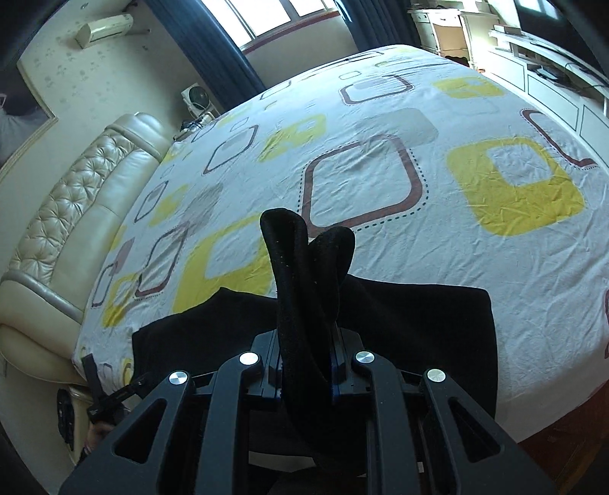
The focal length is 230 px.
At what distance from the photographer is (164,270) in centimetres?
53.8

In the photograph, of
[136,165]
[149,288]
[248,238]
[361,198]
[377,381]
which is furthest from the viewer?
[136,165]

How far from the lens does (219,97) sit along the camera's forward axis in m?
2.361

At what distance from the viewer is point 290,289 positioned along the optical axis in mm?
105

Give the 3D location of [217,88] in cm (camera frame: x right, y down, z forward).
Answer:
(-114.2, -210.7, 224.7)

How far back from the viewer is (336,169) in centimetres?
43.9

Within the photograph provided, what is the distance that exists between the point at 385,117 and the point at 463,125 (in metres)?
0.197

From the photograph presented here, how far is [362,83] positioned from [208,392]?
3.091ft

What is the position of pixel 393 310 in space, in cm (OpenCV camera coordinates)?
(9.1, 5.9, 22.8)

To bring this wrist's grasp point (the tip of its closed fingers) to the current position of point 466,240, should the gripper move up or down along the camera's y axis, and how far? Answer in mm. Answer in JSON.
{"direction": "up", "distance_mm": 54}

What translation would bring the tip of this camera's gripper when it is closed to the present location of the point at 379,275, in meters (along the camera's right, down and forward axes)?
(0.090, -0.011, 0.154)

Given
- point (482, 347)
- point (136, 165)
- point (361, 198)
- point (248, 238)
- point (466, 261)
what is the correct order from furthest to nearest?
1. point (136, 165)
2. point (248, 238)
3. point (361, 198)
4. point (466, 261)
5. point (482, 347)

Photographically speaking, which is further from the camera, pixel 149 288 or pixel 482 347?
pixel 149 288

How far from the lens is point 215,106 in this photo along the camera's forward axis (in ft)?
7.966

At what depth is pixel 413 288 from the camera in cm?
23.3

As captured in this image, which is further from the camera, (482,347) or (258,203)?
(258,203)

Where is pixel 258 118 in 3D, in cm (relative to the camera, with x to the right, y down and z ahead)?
(-21.4, -59.7, 88.5)

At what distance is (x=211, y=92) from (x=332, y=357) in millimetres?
3314

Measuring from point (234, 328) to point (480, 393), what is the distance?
0.321 meters

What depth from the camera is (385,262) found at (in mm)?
289

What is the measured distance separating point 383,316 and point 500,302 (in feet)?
0.472

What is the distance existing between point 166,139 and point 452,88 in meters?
1.939

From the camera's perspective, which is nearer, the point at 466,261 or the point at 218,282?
the point at 466,261

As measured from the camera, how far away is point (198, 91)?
202.9 cm

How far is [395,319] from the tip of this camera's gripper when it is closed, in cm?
13.1

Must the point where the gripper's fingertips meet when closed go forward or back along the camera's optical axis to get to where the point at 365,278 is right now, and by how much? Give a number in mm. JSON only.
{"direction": "forward", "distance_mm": 147}

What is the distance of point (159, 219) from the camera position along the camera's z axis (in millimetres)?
765
